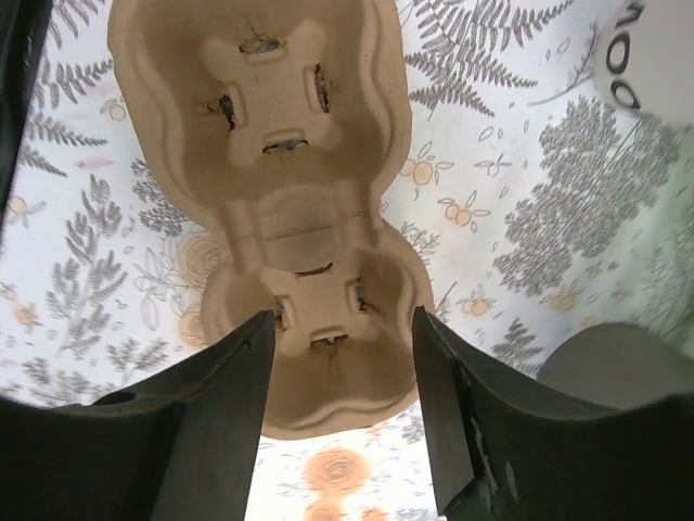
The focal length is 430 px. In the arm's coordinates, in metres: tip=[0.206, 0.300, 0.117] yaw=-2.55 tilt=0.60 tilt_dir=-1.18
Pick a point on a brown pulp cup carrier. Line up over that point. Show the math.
Brown pulp cup carrier: at (271, 114)
Where the gripper would land: (322, 248)
Error right in the image ≈ -0.024 m
Error up in the image ≈ 0.072 m
Image right, in the arm's axes = (cos(yaw), sin(yaw)) = (cos(-2.55), sin(-2.55)) = (-0.830, -0.558)
Image up, in the arm's axes = (-sin(yaw), cos(yaw)) = (0.558, -0.830)
Move = error right × image right + error up × image up = -0.024 × (-0.830, -0.558) + 0.072 × (0.558, -0.830) = (0.060, -0.046) m
Target = tip + move = (0.206, 0.300) + (0.060, -0.046) = (0.266, 0.254) m
Distance to move = √(0.060² + (-0.046)²) = 0.076 m
Lined up before moving (within 0.02 m)? 0.076 ≥ 0.02, so no
